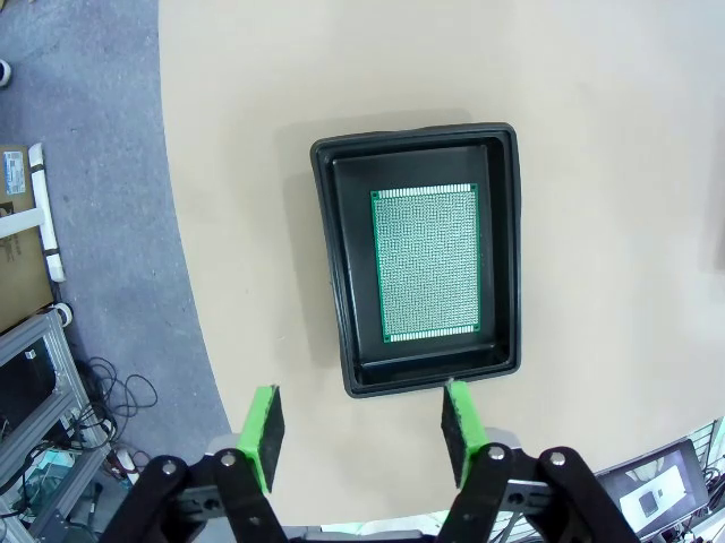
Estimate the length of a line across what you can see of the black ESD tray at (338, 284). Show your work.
Real size ≈ 13.4 cm
Edge pixels: (330, 269), (520, 244)
Apparent size = sqrt((520 - 330)^2 + (269 - 244)^2) = 192 px
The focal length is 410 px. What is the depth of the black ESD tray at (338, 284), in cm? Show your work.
Depth = focal length * real size / apparent size = 410 * 13.4 / 192 = 28.6 cm
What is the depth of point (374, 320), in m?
0.315
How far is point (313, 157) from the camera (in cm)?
24.9
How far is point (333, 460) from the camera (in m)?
0.360
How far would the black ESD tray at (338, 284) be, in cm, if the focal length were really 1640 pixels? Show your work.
Depth = focal length * real size / apparent size = 1640 * 13.4 / 192 = 114.5 cm
